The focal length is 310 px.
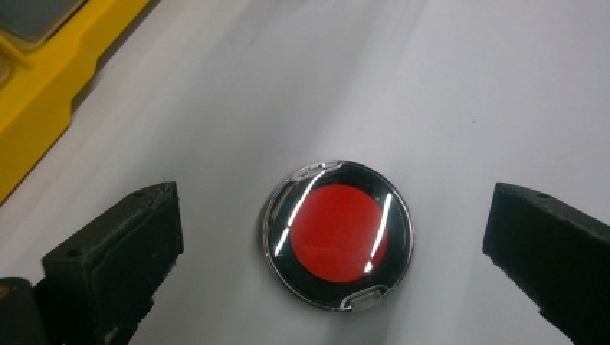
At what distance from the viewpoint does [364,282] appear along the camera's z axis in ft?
0.411

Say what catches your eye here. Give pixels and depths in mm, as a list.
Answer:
- red disc (338, 233): 132 mm

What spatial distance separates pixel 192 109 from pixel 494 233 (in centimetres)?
14.2

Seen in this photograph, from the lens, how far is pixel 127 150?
15.1 cm

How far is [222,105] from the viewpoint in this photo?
16.2 cm

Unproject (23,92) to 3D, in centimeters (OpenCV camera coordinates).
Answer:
(-11.9, -3.4, 13.1)

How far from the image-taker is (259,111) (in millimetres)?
161

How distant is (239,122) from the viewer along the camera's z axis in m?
0.158

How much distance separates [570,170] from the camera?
0.502 ft

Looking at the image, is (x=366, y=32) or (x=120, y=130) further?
(x=366, y=32)

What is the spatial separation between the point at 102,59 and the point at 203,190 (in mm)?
98

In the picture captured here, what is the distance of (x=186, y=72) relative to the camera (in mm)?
168

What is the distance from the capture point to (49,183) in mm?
144

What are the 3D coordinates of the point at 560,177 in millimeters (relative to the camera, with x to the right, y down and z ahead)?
(125, 2, 151)

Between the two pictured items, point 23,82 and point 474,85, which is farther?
point 474,85

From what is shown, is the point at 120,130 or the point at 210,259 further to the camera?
the point at 120,130

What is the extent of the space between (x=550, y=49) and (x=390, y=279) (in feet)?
0.548

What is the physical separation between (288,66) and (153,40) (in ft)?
0.258
